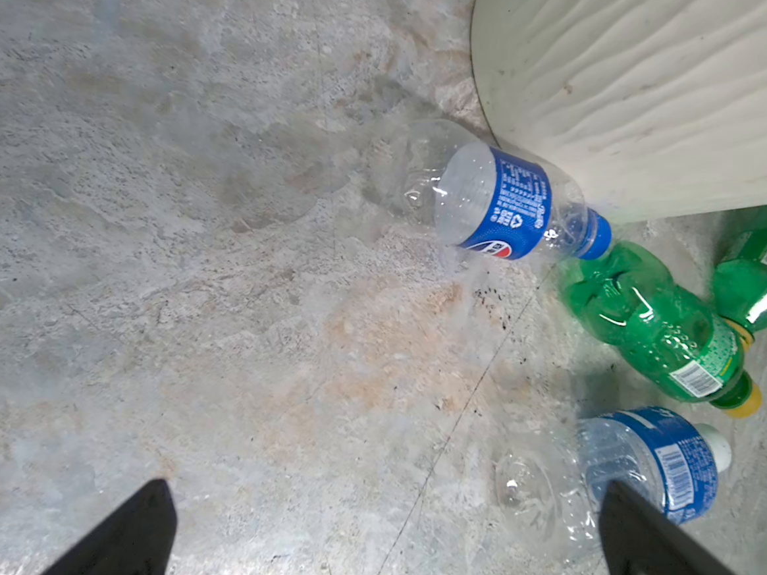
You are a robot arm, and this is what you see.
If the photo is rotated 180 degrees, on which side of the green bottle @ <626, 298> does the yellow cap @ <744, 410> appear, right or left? left
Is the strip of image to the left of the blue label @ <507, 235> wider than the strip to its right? yes
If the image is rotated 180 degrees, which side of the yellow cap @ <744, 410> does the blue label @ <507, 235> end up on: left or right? right
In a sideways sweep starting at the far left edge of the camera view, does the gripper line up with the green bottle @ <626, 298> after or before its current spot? after
